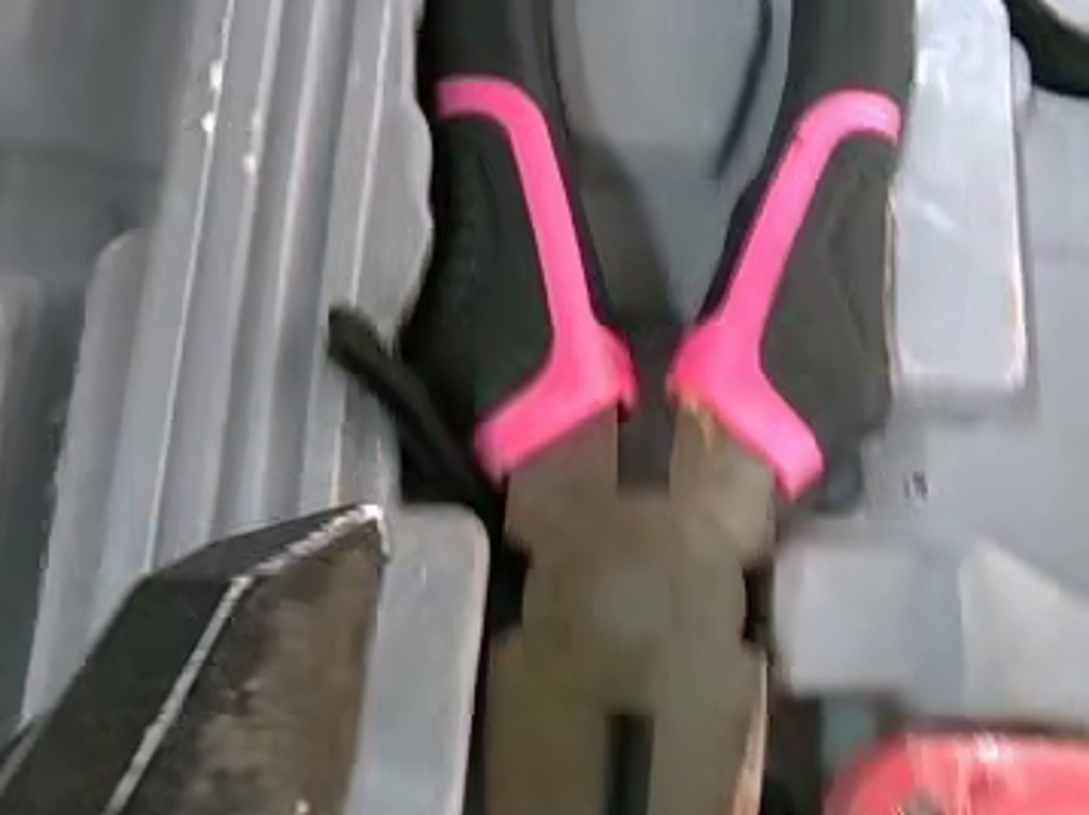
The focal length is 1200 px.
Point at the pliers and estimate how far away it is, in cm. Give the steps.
Position in the image: (625, 685)
Endpoints: (442, 401), (873, 427)
Apparent size = √((873 - 442)² + (427 - 401)²) = 432 px
Real size ≈ 4.5 cm
Depth = focal length · real size / apparent size = 1200 · 4.5 / 432 = 12.5 cm
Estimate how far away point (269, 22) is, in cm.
11.6
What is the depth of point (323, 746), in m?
0.082
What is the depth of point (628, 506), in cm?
11.9
